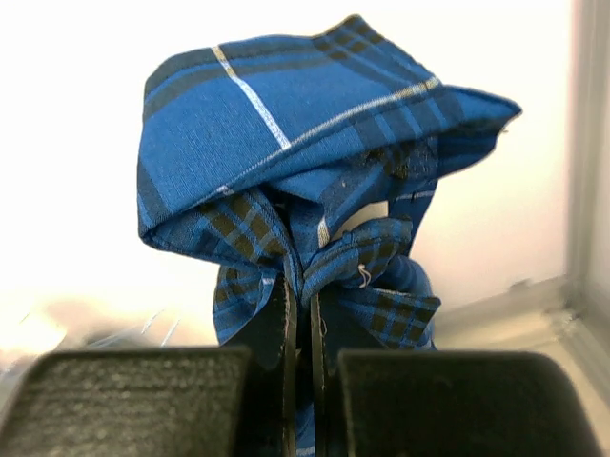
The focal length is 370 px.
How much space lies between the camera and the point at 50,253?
23.86 inches

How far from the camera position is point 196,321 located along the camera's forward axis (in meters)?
0.722

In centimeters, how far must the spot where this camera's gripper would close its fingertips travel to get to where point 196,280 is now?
55.0

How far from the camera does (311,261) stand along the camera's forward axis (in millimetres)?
108

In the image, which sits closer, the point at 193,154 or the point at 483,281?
the point at 193,154

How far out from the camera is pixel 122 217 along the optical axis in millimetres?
567

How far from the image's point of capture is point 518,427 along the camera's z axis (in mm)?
30

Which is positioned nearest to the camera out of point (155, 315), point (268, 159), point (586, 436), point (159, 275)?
point (586, 436)

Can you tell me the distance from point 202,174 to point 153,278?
613mm

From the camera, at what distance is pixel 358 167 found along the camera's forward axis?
107 mm

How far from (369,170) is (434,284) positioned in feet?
2.086

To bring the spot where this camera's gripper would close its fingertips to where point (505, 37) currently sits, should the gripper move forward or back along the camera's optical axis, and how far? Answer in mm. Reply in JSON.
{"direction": "forward", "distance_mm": 287}

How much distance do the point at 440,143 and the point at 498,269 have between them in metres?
0.650

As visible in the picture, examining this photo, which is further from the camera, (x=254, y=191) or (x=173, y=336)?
(x=173, y=336)

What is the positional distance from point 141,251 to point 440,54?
20.79 inches

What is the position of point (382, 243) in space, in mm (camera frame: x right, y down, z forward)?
(23, 3, 116)

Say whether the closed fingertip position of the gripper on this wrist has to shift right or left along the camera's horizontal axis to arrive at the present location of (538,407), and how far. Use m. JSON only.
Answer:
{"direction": "right", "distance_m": 0.021}

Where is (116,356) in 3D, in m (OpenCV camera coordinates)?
(-0.018, 0.012, 0.034)

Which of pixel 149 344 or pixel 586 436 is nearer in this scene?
pixel 586 436

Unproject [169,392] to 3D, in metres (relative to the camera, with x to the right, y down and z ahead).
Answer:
(-0.012, 0.014, 0.032)

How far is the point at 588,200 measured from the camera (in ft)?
1.863

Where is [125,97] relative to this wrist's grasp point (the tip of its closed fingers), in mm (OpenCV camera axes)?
(-224, -186, 306)

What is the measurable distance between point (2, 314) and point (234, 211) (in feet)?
1.427

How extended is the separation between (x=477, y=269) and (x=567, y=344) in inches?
8.33

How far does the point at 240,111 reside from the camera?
10.2cm

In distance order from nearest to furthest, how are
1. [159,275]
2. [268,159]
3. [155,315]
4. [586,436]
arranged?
[586,436] → [268,159] → [159,275] → [155,315]

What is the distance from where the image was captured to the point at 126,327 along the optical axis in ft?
2.365
